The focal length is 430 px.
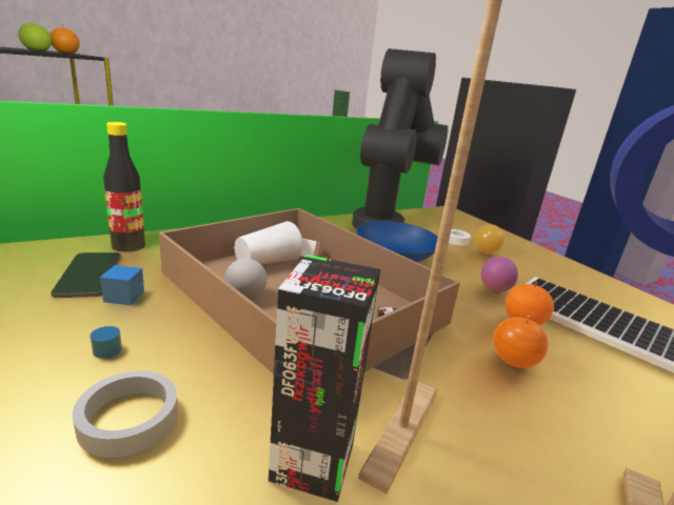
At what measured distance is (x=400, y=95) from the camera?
0.970 m

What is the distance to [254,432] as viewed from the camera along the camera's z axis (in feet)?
1.477

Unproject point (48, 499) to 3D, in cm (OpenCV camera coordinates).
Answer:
(-24.4, 20.9, 36.4)

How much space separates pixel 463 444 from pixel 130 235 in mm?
667

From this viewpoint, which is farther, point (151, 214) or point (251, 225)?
point (151, 214)

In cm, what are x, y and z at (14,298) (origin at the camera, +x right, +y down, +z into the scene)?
(-47.6, 6.8, 63.2)

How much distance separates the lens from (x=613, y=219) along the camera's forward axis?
2.492 meters

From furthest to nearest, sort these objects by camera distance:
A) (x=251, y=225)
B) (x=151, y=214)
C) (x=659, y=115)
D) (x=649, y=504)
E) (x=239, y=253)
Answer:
(x=151, y=214), (x=251, y=225), (x=239, y=253), (x=649, y=504), (x=659, y=115)

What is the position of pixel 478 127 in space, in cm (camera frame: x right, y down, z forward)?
(71.6, -63.0, 216.6)

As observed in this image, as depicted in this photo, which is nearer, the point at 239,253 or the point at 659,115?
the point at 659,115

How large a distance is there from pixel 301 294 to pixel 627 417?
474mm

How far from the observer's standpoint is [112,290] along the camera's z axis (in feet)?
2.092

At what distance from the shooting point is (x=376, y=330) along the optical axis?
542 millimetres

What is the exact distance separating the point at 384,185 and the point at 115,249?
583 millimetres

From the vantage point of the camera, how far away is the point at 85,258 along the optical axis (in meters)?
0.753

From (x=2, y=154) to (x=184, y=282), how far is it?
50.3cm

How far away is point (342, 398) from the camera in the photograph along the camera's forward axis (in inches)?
13.46

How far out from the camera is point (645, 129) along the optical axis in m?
0.295

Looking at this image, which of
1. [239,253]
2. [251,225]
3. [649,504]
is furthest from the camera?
[251,225]

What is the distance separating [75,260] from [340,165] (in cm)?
72.5

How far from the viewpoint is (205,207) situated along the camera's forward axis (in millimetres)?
1085

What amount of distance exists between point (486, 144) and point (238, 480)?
207.1 cm

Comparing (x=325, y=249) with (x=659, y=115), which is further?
(x=325, y=249)
